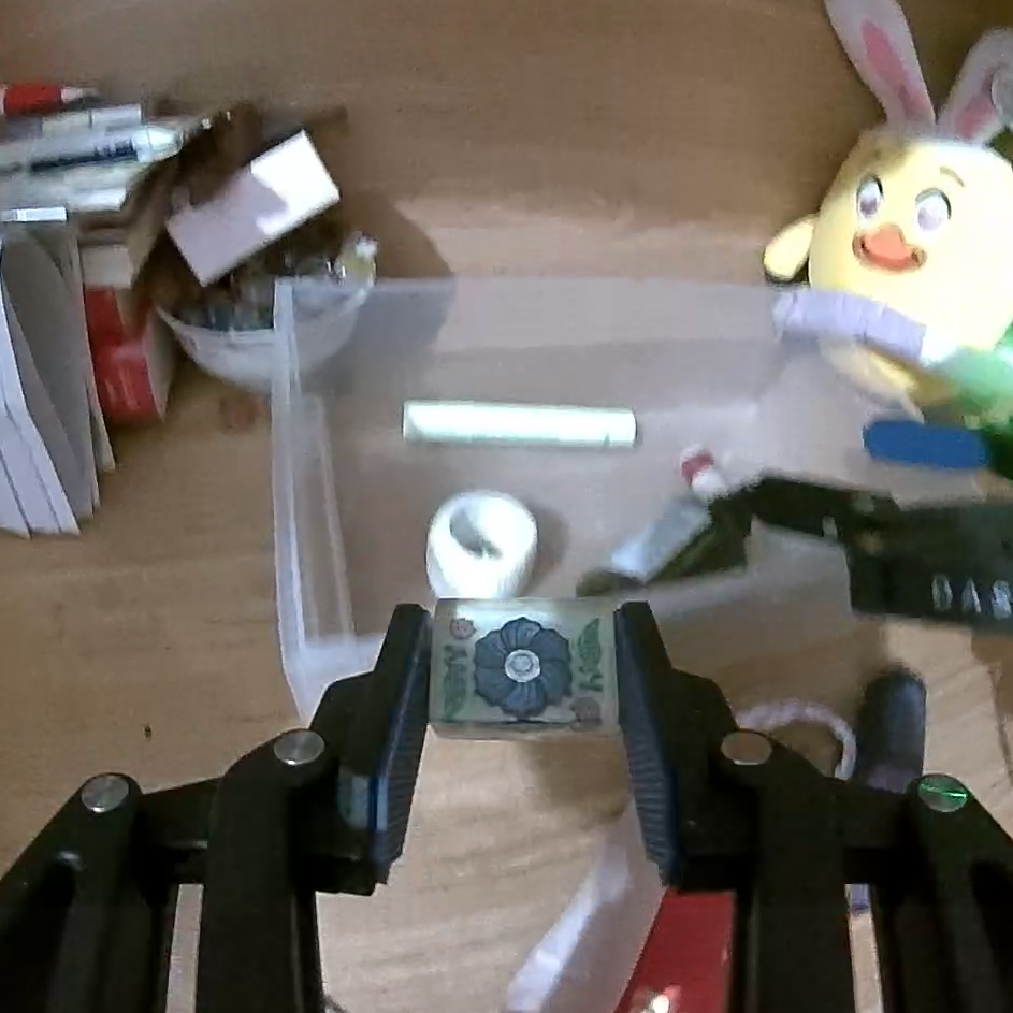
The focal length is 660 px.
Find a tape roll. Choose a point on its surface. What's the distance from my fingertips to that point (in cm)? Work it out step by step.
Where the fingertips would meet: at (523, 629), depth ≈ 13.1 cm
Tape roll: at (480, 555), depth ≈ 23.0 cm
Ahead = object depth - fingertip depth = 23.0 - 13.1 = 9.9 cm
Right of the fingertips ≈ -1.5 cm
Down from the fingertips ≈ 0.0 cm
Total distance = √(ahead² + right² + down²) = √(9.9² + (-1.5)² + 0.0²) = 10.0 cm
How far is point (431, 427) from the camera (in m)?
0.287
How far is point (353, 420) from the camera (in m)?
0.294
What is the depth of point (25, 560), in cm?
21.4
